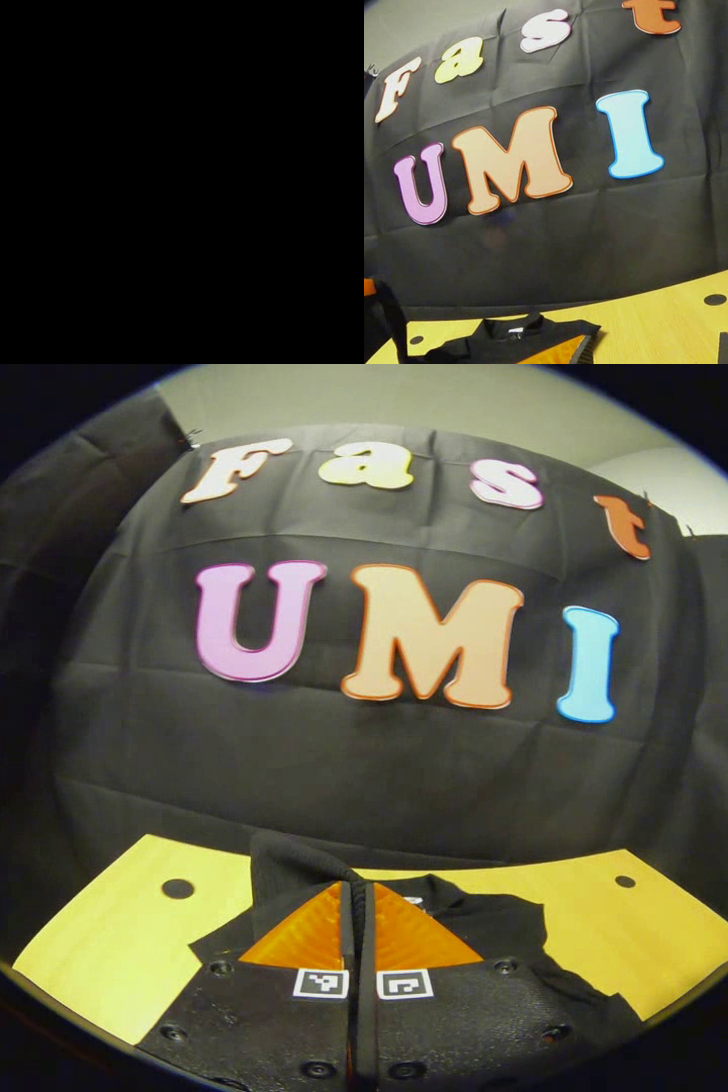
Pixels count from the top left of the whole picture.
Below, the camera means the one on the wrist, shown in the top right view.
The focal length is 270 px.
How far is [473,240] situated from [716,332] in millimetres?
748

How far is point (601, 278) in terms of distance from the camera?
72.1 cm

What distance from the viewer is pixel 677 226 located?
663 millimetres

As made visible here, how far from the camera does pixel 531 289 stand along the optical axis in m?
0.781

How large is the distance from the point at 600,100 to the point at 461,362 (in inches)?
32.75

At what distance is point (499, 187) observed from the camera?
835 millimetres

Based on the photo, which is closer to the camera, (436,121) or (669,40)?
(669,40)

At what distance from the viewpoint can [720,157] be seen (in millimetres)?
647

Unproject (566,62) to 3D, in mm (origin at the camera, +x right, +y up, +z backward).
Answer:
(25, 452, -824)

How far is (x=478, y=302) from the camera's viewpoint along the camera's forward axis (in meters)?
0.825

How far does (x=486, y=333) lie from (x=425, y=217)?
0.521 metres

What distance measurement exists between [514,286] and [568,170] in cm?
43.5

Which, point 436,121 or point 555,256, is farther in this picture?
point 436,121

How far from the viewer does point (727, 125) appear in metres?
0.649

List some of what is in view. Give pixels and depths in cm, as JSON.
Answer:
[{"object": "garment", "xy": [502, 338], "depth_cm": 52.1}]

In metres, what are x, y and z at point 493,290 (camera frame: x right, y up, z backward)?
(-0.193, -0.377, -0.815)

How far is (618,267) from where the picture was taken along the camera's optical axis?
70.7 centimetres

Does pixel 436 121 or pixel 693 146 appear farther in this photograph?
pixel 436 121
